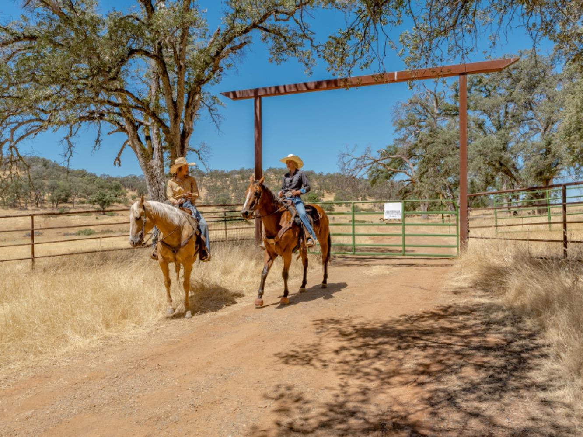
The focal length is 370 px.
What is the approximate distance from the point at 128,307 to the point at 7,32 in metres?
8.79

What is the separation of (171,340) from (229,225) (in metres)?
23.9

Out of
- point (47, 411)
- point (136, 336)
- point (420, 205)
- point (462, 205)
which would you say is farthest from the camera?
point (420, 205)

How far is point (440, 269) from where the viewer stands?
9.80m

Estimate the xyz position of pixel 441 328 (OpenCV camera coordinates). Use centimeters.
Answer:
(203, 148, 500)

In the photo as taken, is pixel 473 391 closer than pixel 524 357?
Yes

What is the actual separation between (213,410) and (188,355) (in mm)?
1511

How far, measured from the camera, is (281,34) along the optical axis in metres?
11.4

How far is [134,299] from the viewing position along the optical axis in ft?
21.5

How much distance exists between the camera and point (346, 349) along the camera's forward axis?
4574 mm

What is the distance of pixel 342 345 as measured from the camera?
472 cm

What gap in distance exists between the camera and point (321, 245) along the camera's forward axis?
8946 mm

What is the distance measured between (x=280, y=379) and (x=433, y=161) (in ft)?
84.7

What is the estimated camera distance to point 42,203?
174 feet

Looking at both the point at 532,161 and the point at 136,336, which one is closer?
the point at 136,336

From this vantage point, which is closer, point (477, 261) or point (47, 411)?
point (47, 411)

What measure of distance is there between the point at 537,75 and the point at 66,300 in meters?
30.2

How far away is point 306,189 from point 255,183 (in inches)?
50.7

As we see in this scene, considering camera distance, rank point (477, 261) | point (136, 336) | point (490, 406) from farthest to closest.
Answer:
point (477, 261)
point (136, 336)
point (490, 406)

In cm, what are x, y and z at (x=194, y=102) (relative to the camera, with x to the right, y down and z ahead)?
(-329, -395, 1282)

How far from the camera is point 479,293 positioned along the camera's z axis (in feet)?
21.9

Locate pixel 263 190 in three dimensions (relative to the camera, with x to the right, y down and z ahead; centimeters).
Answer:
(-50, -52, 691)

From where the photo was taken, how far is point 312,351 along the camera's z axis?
4651 mm
